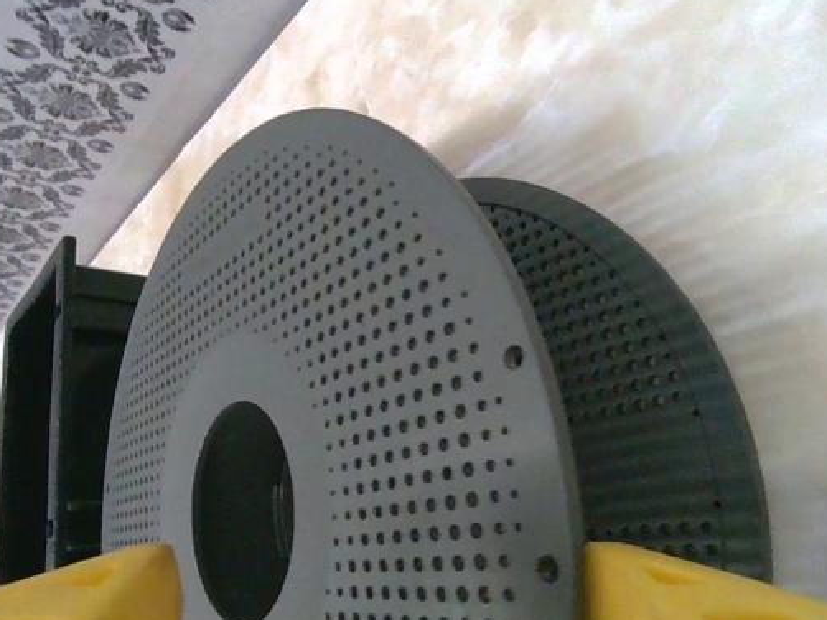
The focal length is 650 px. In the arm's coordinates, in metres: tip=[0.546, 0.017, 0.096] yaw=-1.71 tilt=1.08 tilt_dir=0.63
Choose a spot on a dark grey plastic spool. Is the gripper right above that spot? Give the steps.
Dark grey plastic spool: at (669, 482)
Where the gripper would land: (447, 569)
Offset right in the image ≈ 0.007 m
Offset up in the image ≈ 0.013 m
Image right, in the arm's axes = (cos(yaw), sin(yaw)) = (cos(-1.71), sin(-1.71)) = (-0.139, -0.990)
Image up, in the arm's axes = (-sin(yaw), cos(yaw)) = (0.990, -0.139)
Move = offset right * image right + offset up * image up = 0.007 * (-0.139, -0.990) + 0.013 * (0.990, -0.139) = (0.012, -0.009) m
Target = tip + move = (0.546, 0.017) + (0.012, -0.009) = (0.558, 0.008) m
Distance to move = sqrt(0.012^2 + (-0.009)^2) = 0.015 m
Lined up (within 0.02 m)? 0.015 < 0.02, so yes
